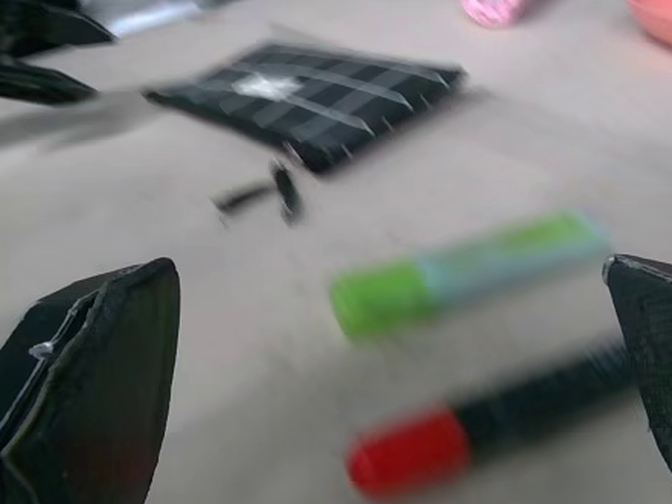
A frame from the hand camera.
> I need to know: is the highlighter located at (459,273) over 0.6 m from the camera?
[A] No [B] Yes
[A] No
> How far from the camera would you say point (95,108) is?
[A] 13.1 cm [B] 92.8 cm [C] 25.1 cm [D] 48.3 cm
[D] 48.3 cm
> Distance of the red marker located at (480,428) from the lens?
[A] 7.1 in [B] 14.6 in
[A] 7.1 in
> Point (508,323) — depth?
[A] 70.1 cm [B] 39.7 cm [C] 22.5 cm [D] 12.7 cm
[C] 22.5 cm
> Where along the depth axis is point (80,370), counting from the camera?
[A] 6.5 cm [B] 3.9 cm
[A] 6.5 cm
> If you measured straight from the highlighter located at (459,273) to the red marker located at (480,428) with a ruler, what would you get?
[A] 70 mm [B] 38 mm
[A] 70 mm
